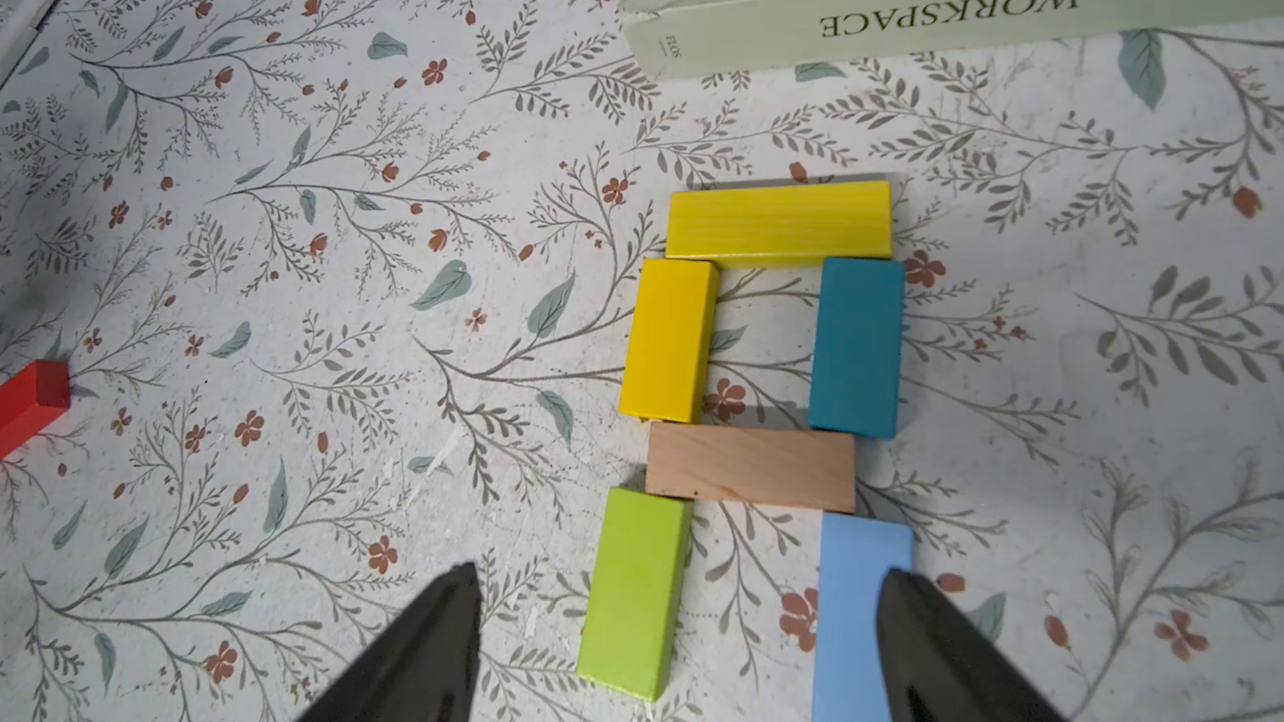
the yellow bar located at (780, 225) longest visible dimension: 3.5 inches
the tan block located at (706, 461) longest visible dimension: 2.9 inches
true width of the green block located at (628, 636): 1.3 inches
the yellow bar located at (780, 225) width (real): 1.2 inches
